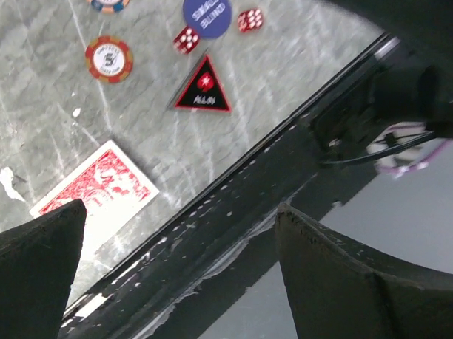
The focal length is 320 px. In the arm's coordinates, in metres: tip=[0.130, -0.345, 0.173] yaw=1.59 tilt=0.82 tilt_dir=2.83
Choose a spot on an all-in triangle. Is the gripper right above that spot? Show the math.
All-in triangle: at (201, 93)
Spot straight below the gripper: (132, 170)
Offset right in the picture ≈ 0.066 m
Offset up in the picture ≈ 0.071 m
Picture right, in the arm's axes = (cos(yaw), sin(yaw)) = (cos(1.59), sin(1.59)) = (-0.019, 1.000)
Picture up, in the arm's axes = (-sin(yaw), cos(yaw)) = (-1.000, -0.019)
Move = offset right · picture right + offset up · picture up = 0.066 · (-0.019, 1.000) + 0.071 · (-1.000, -0.019) = (-0.072, 0.065) m
Goal = tip + move = (0.130, -0.345) + (-0.072, 0.065) = (0.058, -0.280) m
Length of the move = √((-0.072)² + 0.065²) = 0.097 m
Lined up (within 0.02 m)? 0.097 ≥ 0.02, so no
